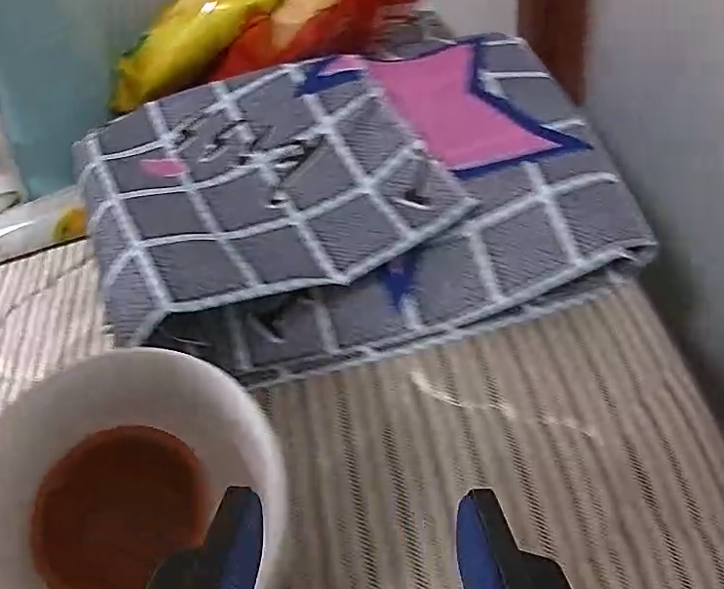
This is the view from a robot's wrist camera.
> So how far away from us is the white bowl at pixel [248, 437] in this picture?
180 mm or so.
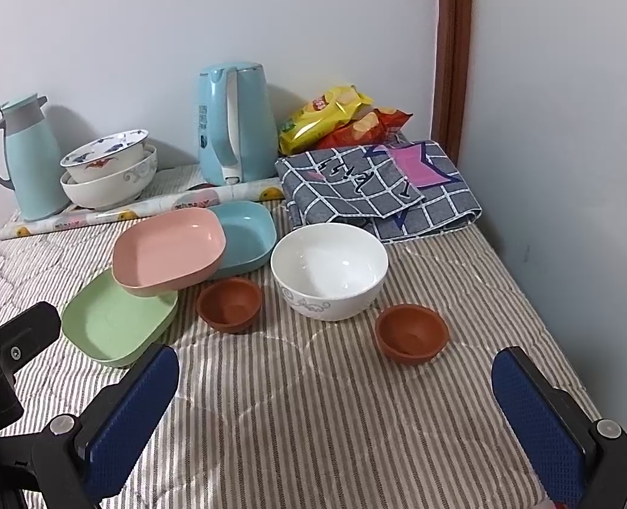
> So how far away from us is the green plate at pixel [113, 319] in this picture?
398 mm or so.
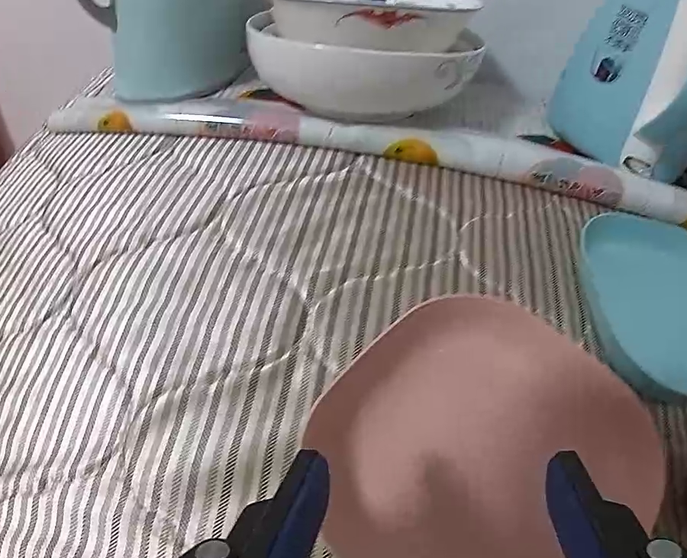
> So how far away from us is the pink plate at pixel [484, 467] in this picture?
174 mm or so.
